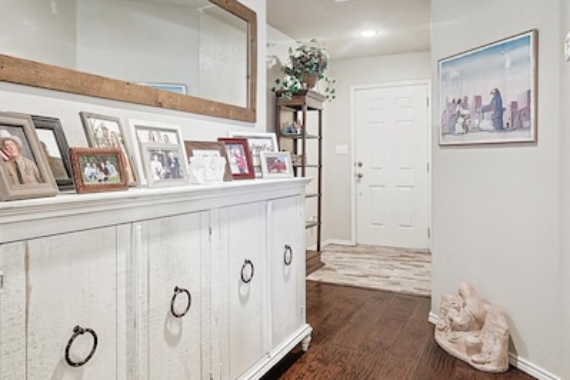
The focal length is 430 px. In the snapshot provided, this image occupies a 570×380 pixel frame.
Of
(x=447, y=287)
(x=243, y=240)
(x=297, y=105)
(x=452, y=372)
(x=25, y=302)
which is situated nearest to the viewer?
(x=25, y=302)

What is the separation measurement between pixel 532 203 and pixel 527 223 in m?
0.11

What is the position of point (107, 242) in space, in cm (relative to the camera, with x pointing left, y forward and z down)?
(50, 122, 15)

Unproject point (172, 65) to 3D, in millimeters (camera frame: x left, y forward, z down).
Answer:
(541, 2006, -603)

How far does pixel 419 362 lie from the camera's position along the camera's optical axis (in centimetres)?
238

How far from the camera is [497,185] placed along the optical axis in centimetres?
243

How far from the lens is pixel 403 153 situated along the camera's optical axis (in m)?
5.33

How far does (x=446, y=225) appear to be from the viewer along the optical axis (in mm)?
2823

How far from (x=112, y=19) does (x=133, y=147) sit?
0.56 metres

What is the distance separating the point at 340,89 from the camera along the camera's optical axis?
18.3ft

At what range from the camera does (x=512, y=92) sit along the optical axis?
2.32 meters

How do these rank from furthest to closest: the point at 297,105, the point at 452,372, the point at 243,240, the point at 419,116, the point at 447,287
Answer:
1. the point at 419,116
2. the point at 297,105
3. the point at 447,287
4. the point at 452,372
5. the point at 243,240

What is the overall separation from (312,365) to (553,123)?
1738 mm

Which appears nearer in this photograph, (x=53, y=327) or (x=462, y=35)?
(x=53, y=327)

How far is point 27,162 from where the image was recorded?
110 centimetres

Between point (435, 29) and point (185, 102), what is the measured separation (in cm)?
184

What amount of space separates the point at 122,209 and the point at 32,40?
69 cm

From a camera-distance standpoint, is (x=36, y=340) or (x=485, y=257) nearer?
(x=36, y=340)

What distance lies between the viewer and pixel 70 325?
1.13 meters

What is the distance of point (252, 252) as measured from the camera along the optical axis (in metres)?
1.93

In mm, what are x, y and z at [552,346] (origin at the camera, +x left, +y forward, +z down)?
(-1300, 2136, 755)

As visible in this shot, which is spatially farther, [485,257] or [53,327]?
[485,257]

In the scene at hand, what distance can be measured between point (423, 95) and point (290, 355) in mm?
3836
